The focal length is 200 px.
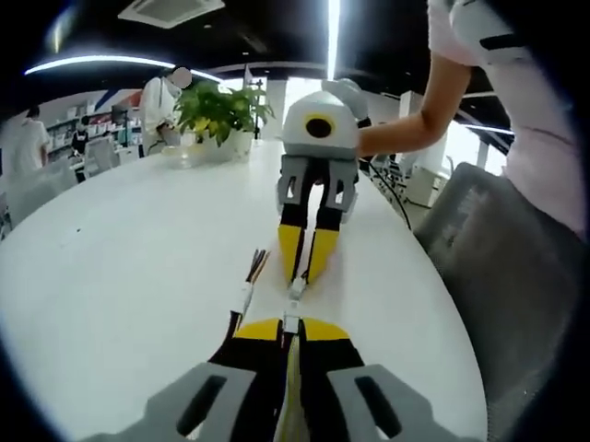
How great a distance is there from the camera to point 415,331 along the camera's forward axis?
137 mm

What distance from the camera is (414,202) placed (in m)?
3.273

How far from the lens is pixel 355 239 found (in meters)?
0.274

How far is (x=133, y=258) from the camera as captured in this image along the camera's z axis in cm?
17.6

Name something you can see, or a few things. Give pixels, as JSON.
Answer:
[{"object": "white table", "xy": [111, 276]}, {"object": "small white connector", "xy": [292, 318]}]

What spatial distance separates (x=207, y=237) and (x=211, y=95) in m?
0.550

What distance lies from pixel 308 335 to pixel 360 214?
31.5 cm

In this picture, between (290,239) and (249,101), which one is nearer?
(290,239)

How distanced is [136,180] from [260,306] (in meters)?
0.595

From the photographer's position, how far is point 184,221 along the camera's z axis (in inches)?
10.61

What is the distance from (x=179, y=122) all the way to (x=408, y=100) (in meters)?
5.099

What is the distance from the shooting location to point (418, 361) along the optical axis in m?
0.108

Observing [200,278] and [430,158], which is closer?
[200,278]

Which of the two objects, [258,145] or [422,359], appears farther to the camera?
[258,145]

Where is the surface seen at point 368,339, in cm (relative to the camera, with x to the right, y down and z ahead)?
(6.1, 9.2, 13.3)

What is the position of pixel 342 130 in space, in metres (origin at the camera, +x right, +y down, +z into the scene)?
(0.040, -0.082, 0.144)

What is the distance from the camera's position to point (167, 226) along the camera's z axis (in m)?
0.252

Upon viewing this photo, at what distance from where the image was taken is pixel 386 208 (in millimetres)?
415
